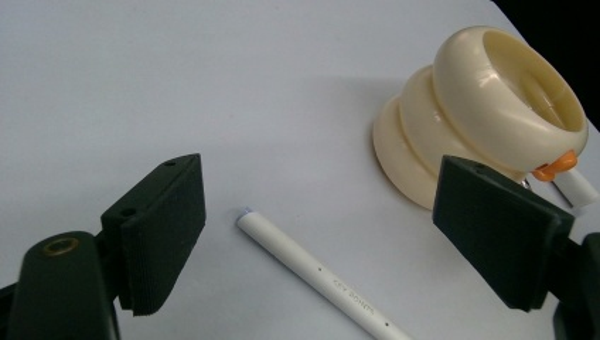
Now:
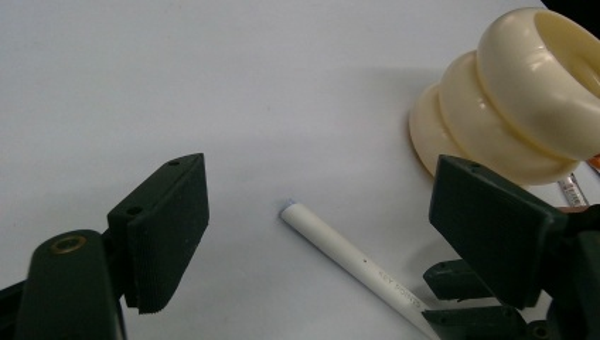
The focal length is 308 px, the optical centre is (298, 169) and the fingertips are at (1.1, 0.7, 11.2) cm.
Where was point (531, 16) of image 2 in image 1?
[481, 34]
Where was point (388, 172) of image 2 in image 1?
[350, 181]
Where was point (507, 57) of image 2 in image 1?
[458, 73]
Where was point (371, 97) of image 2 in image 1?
[336, 107]
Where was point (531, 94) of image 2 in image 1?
[479, 109]
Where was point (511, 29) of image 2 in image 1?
[463, 45]
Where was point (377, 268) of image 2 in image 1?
[332, 276]
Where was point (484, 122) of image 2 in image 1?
[439, 134]
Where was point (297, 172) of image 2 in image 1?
[257, 180]
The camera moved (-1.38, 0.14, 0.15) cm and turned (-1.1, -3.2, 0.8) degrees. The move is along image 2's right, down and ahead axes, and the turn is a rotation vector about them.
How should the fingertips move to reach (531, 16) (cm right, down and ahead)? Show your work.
In image 1: (481, 34)
Lens distortion: small
Without the rotation = (481, 34) rotated by (1.1, 3.2, -0.8) degrees = (505, 19)
Shift in x = 505 - 531 = -26 px
Pixels from centre = 505 - 298 = 207 px
Depth = (focal length · move right - pixels from centre · move ahead) / shift = (308 · (-1.38) - 207 · 0.15) / (-26) = (-425.04 - 31.05) / (-26) = -456.09 / (-26) = 17.5 cm
Right of the camera ≈ 13.4 cm
Down from the camera ≈ -8.8 cm
Offset = (right, down, depth) - fingertips = (13.4, -8.8, 17.5) - (1.1, 0.7, 11.2) = (12.3, -9.5, 6.3) cm
Is that point where the fingertips would close? no
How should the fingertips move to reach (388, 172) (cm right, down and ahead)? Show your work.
In image 1: (350, 181)
Lens distortion: small
Without the rotation = (350, 181) rotated by (1.1, 3.2, -0.8) degrees = (368, 174)
Shift in x = 368 - 388 = -20 px
Pixels from centre = 368 - 298 = 70 px
Depth = (focal length · move right - pixels from centre · move ahead) / shift = (308 · (-1.38) - 70 · 0.15) / (-20) = (-425.04 - 10.5) / (-20) = -435.54 / (-20) = 21.8 cm
Right of the camera = (x - centre x) · depth / focal length = (388 - 298) · 21.8 / 308 = 6.4 cm
Down from the camera = (y - centre y) · depth / focal length = (172 - 169) · 21.8 / 308 = 0.2 cm
Offset = (right, down, depth) - fingertips = (6.4, 0.2, 21.8) - (1.1, 0.7, 11.2) = (5.3, -0.5, 10.6) cm
Is that point where the fingertips would close? no
